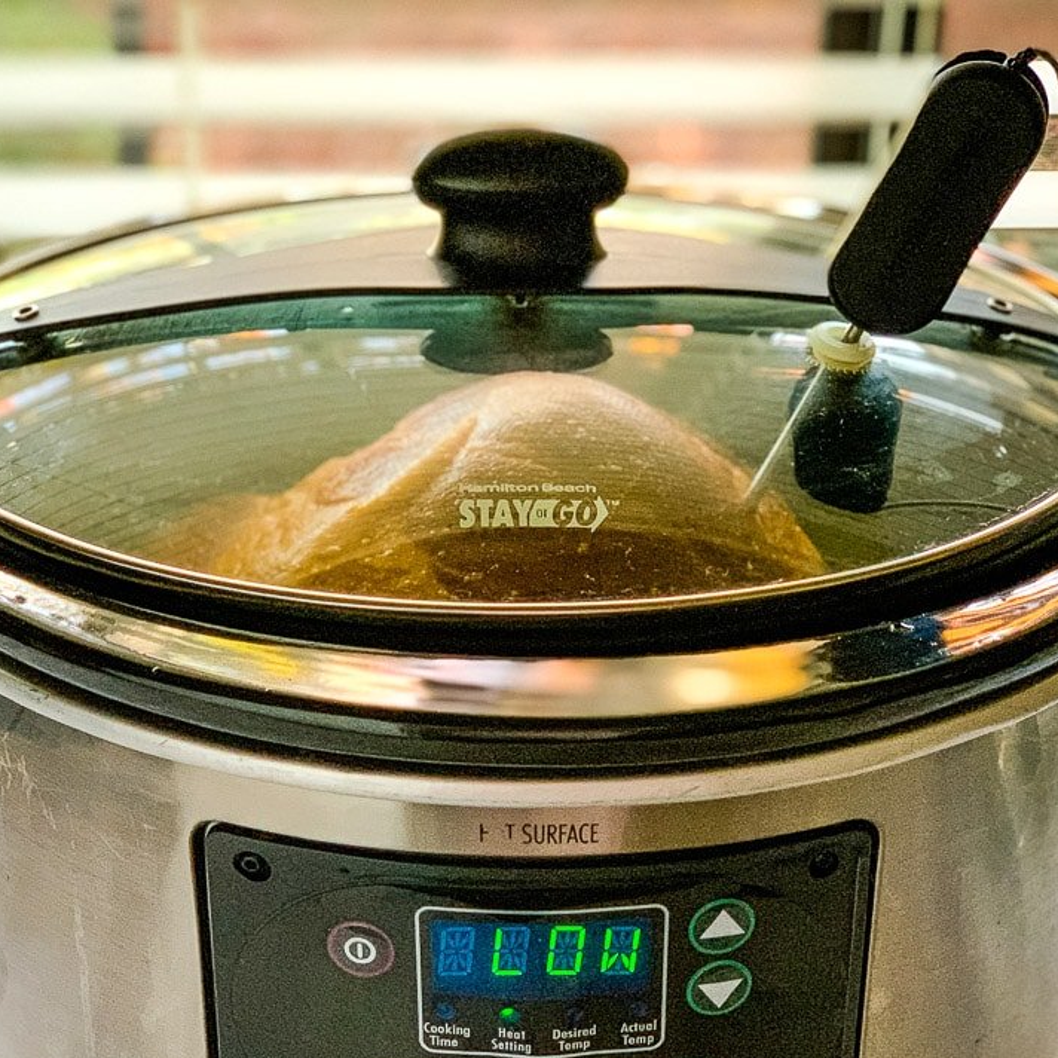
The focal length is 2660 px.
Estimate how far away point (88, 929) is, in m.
0.642
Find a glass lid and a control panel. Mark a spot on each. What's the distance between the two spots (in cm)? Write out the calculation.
Glass lid: pixel (498, 430), depth ≈ 66.7 cm
Control panel: pixel (535, 1011), depth ≈ 61.7 cm
Offset across the image ≈ 14.0 cm
Depth offset = 66.7 - 61.7 = 5.0 cm
Straight-line distance = √(offset across the image² + depth offset²) = √(14.0² + 5.0²) = 14.9 cm
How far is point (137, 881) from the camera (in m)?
0.627
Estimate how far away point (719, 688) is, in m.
0.576
